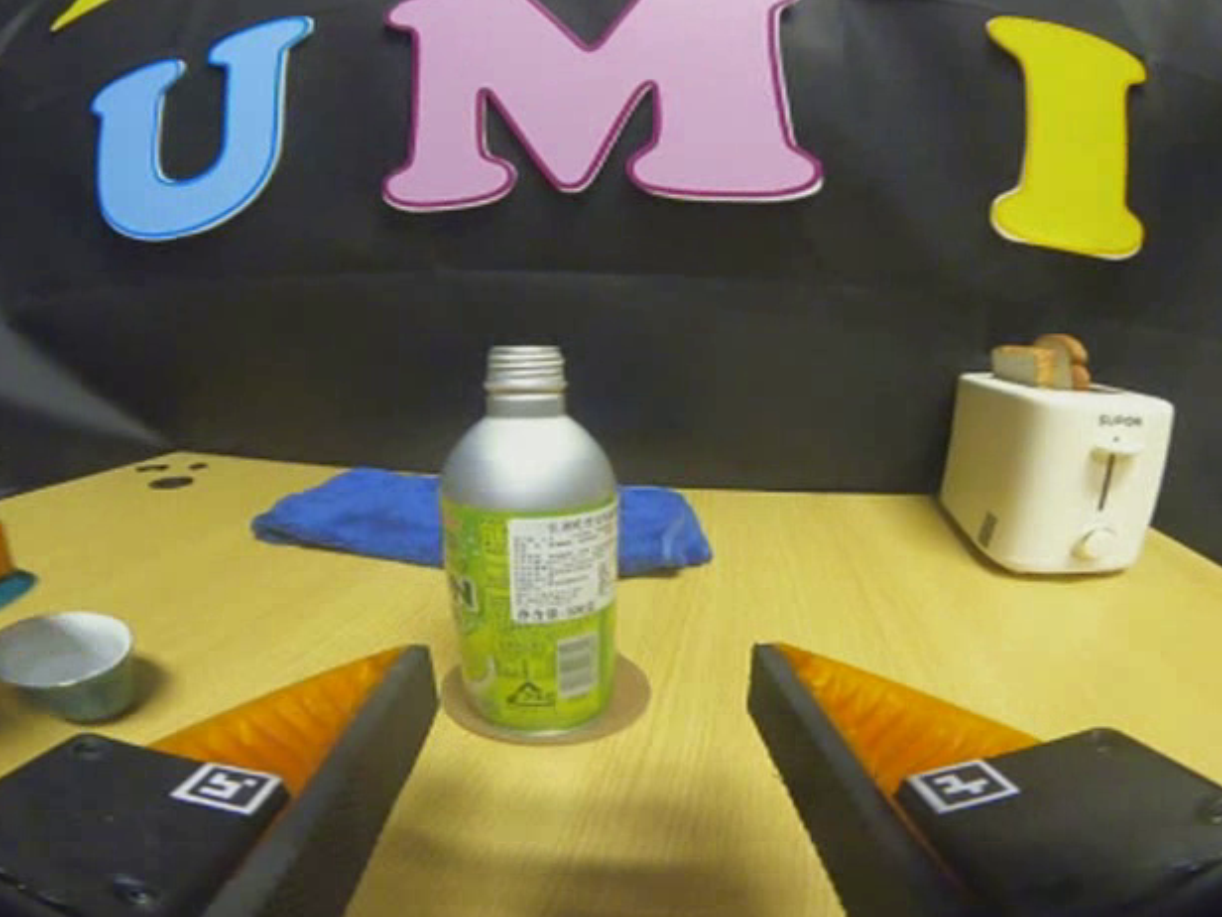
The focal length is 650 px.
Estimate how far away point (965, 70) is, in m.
0.372
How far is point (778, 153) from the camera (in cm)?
44.5
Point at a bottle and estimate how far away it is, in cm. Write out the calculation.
Pixel: (522, 479)
Opposite edges: (443, 539), (615, 539)
Apparent span = 615 - 443 = 172 px
Physical span ~ 5.9 cm
Depth = focal length * physical span / apparent span = 650 * 5.9 / 172 = 22.3 cm
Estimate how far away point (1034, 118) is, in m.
0.371
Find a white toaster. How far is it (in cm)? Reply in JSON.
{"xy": [1052, 475], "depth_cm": 32.9}
